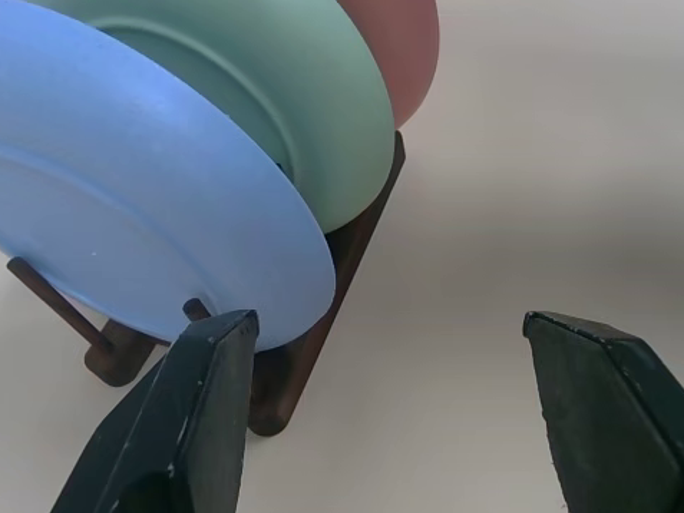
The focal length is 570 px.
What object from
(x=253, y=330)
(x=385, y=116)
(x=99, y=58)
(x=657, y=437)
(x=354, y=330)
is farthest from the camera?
(x=354, y=330)

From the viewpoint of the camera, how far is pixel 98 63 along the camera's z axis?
0.484 ft

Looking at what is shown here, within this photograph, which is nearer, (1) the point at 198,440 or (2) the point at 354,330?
(1) the point at 198,440

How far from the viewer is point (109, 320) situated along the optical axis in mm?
306

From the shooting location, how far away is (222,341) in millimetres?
78

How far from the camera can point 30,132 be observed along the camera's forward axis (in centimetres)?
16.0

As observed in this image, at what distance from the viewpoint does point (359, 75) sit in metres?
0.184

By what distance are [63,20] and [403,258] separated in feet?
0.680

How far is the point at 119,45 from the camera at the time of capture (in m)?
0.150

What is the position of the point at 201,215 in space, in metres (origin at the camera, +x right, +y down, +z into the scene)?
(-0.040, -0.012, 0.164)

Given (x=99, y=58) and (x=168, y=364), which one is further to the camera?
(x=99, y=58)

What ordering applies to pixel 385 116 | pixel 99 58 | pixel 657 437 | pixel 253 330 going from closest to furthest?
1. pixel 657 437
2. pixel 253 330
3. pixel 99 58
4. pixel 385 116

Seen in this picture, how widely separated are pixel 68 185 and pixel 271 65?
7.2cm

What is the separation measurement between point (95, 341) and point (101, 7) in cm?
17.1

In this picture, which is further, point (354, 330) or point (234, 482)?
point (354, 330)

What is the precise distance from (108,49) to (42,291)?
14.9cm

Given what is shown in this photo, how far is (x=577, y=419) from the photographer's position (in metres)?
0.081

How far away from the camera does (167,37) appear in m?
0.179

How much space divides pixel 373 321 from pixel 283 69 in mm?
153

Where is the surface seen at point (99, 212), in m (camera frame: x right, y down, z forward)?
(-0.077, -0.014, 0.180)

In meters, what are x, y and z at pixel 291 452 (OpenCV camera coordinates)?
(-0.023, 0.091, 0.259)

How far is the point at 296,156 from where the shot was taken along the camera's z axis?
0.675 ft

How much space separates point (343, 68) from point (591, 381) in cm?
13.3
